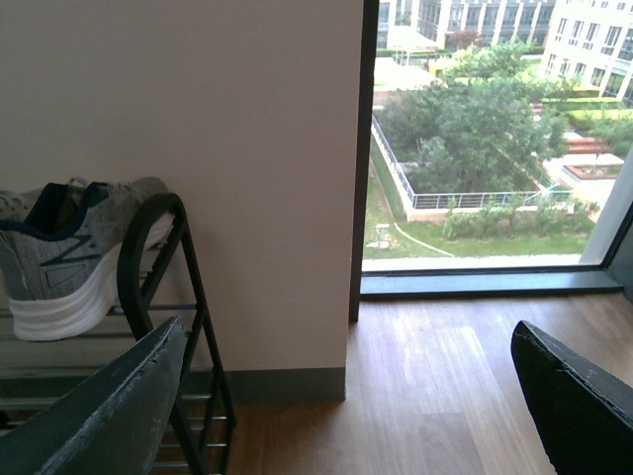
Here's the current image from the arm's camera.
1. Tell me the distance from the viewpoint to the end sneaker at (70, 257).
about 0.35 metres
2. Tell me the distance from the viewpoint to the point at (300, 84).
about 0.49 metres
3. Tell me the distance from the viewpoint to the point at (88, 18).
about 0.44 metres
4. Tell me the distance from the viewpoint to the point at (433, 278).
about 1.17 metres
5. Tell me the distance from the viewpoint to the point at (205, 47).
about 0.46 metres
